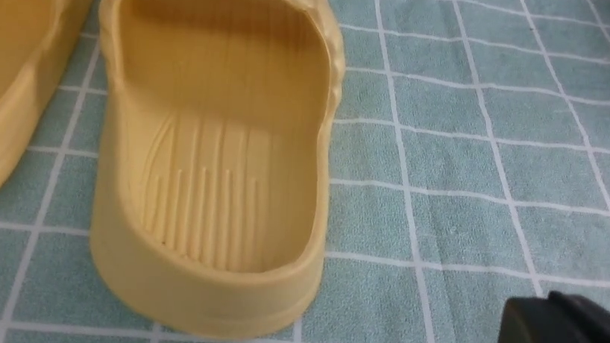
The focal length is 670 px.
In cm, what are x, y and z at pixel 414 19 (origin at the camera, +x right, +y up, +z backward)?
(6.1, 8.6, -38.4)

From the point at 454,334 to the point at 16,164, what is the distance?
0.169 meters

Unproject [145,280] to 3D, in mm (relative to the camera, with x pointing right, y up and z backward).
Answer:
(-48, -33, -202)

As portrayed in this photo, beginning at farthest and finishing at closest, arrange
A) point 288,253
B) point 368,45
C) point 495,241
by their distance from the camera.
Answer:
1. point 368,45
2. point 495,241
3. point 288,253

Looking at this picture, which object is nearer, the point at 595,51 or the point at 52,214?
the point at 52,214

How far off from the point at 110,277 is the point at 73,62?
131 millimetres

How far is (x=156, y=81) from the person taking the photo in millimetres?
278

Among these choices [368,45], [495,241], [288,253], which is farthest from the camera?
[368,45]

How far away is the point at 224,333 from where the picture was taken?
207 millimetres

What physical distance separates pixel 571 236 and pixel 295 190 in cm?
12.3

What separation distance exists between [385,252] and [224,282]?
8.2 cm

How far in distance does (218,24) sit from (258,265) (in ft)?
0.454

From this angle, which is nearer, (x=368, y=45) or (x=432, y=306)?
(x=432, y=306)

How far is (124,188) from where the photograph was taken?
0.212 m

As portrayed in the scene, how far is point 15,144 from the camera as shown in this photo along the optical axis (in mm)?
239

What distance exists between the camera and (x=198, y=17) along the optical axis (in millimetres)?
316

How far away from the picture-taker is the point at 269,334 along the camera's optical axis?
0.736 ft

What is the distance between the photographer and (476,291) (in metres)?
0.255

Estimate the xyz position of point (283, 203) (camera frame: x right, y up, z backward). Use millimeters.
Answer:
(-8, -12, -246)

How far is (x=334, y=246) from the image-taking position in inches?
10.13

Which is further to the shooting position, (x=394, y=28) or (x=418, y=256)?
(x=394, y=28)

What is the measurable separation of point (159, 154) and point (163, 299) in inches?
2.70

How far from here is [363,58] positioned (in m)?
0.348
